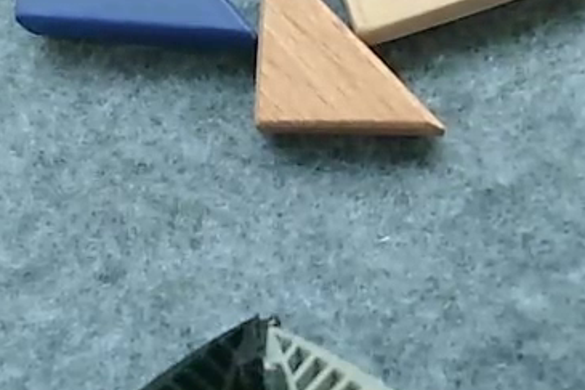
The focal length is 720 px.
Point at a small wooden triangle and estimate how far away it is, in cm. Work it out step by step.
Pixel: (324, 82)
Edges: (262, 131), (357, 37)
Span in the image = √((357 − 262)² + (131 − 37)²) = 134 px
Physical span ≈ 2.4 cm
Depth = focal length × physical span ÷ span in the image = 720 × 2.4 ÷ 134 = 12.9 cm
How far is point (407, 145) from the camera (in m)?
0.136
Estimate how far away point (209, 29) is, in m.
0.134
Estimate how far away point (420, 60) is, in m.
0.137
